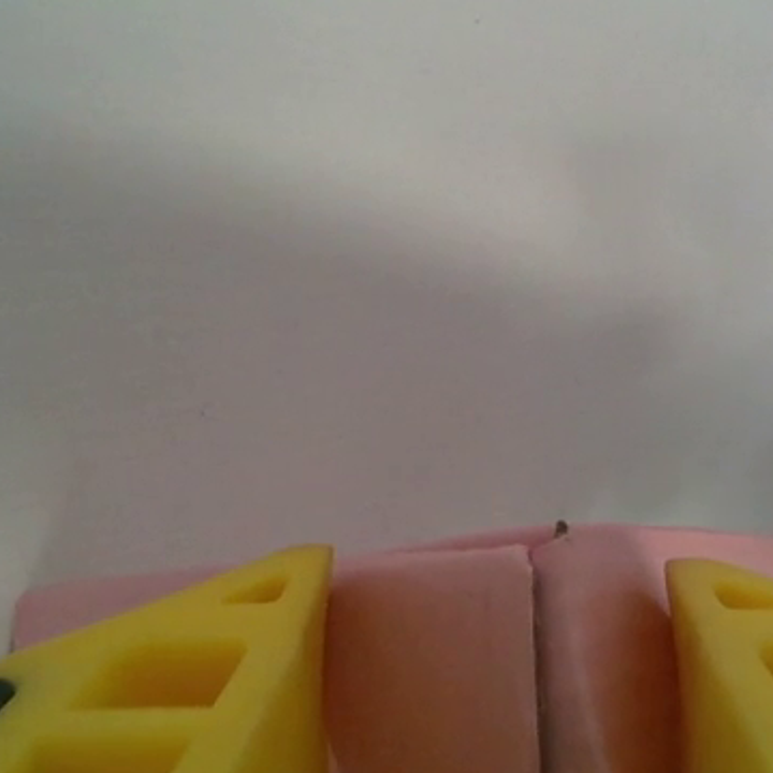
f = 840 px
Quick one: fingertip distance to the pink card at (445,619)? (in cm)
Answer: Estimated at 1.4 centimetres.
